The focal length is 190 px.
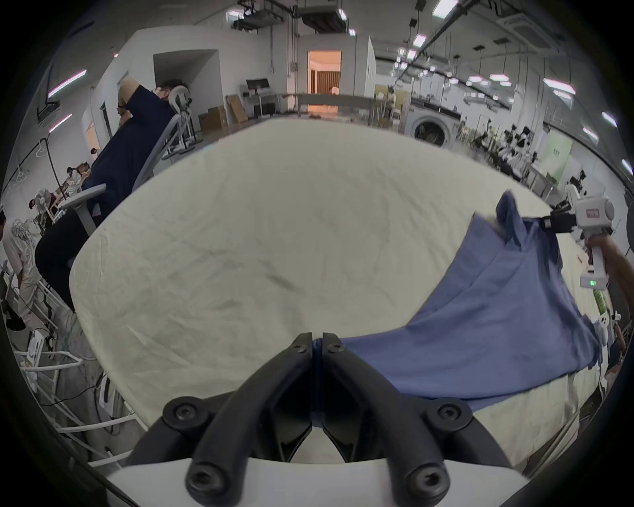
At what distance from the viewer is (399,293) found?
0.188 meters

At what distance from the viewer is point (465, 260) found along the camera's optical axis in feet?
0.721

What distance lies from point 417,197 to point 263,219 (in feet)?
0.954

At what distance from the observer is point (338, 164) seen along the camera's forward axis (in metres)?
0.399

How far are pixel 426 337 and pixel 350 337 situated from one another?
77 mm

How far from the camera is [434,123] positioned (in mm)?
1386

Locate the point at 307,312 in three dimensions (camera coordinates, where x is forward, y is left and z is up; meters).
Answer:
(0.171, 0.010, -0.055)

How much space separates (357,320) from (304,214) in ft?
0.540

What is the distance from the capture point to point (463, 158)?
25.82 inches

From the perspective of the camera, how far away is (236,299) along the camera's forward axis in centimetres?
17.1

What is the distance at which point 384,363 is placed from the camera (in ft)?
0.447

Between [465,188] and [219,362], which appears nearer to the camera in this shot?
[219,362]

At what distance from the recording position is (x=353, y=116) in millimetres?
4599

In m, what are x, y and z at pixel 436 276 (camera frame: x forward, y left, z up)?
(0.206, -0.150, -0.028)

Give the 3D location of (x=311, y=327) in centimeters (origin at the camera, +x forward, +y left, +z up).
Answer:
(16.1, 0.5, -6.7)

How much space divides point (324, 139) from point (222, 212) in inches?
18.32

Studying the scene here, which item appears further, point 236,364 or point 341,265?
point 341,265

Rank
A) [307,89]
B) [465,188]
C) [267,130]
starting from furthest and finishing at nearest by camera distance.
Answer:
1. [307,89]
2. [267,130]
3. [465,188]

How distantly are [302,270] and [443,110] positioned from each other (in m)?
2.192

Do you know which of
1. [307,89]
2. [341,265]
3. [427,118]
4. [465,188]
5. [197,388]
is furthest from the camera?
[307,89]

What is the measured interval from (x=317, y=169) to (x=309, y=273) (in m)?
0.264

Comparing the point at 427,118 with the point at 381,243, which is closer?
the point at 381,243

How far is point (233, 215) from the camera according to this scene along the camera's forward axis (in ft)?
0.842
